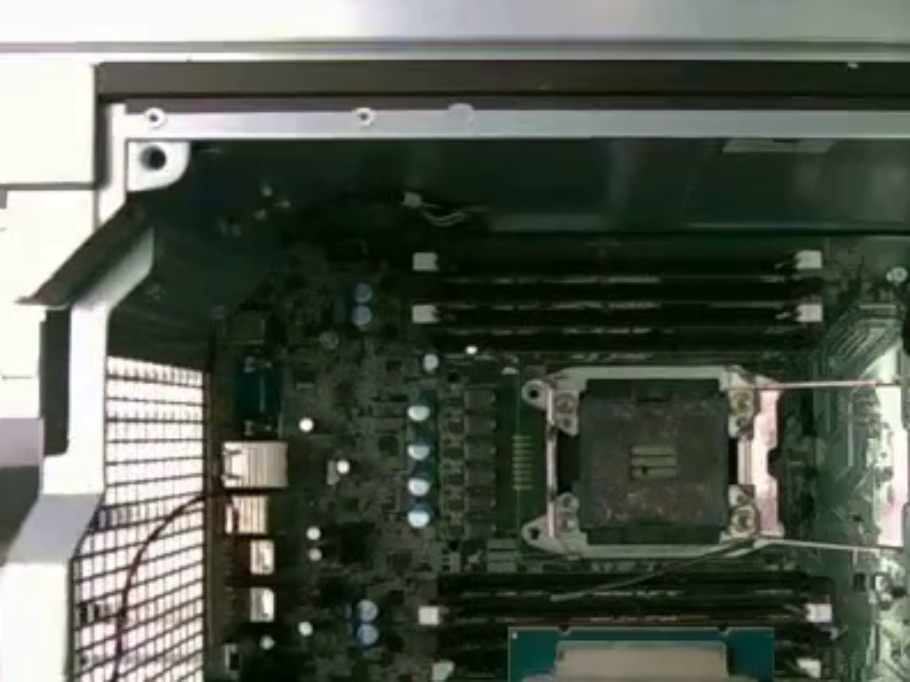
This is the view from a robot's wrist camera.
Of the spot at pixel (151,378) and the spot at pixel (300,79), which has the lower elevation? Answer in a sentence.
It's the spot at pixel (151,378).
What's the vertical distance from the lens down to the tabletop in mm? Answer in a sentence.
The camera is at 379 millimeters.
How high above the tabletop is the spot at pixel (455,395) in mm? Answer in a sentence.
It's 17 millimeters up.
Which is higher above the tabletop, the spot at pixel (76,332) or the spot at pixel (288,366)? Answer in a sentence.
It's the spot at pixel (76,332).
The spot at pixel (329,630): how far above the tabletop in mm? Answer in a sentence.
Its height is 15 millimeters.
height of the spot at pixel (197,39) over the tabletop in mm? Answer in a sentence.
Its height is 0 millimeters.
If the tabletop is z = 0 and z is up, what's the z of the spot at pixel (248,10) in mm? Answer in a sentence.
It's 0 millimeters up.
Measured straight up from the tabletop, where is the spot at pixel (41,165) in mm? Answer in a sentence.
Its height is 169 millimeters.
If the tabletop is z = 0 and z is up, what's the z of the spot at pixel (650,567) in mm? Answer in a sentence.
It's 15 millimeters up.
